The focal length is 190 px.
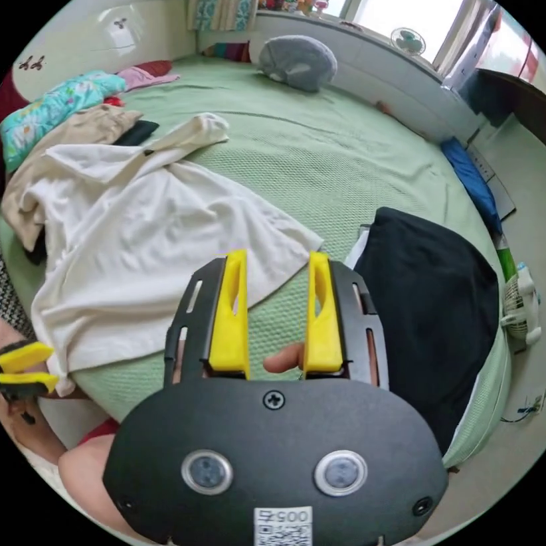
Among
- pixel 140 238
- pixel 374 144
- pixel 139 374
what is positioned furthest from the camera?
pixel 374 144

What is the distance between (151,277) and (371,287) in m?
0.32

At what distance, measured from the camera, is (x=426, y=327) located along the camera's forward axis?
0.19 meters

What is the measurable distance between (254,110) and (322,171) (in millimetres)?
388

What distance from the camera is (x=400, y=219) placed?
0.26m

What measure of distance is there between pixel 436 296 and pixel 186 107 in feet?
2.88

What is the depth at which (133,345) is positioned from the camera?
0.713ft

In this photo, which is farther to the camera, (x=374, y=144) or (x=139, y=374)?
(x=374, y=144)

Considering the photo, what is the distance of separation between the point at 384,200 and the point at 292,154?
26.7 cm

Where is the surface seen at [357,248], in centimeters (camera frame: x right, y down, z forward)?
(15.2, -4.3, 30.9)

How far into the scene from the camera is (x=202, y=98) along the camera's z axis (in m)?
0.51

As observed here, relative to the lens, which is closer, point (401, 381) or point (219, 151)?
point (401, 381)

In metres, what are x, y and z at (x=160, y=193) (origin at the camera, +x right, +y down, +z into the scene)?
(-0.228, -0.154, 0.312)

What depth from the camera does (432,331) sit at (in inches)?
7.32

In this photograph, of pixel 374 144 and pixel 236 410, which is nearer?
pixel 236 410

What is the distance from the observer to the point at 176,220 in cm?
30.1

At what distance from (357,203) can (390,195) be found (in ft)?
0.47

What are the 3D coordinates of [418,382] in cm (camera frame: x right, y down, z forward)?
(17.7, 14.0, 16.4)

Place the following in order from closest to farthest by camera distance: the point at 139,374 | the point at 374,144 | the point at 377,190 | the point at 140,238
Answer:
the point at 139,374
the point at 140,238
the point at 377,190
the point at 374,144

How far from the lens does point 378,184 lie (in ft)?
1.41

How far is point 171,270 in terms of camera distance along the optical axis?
268 millimetres

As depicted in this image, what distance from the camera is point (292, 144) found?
0.43 meters
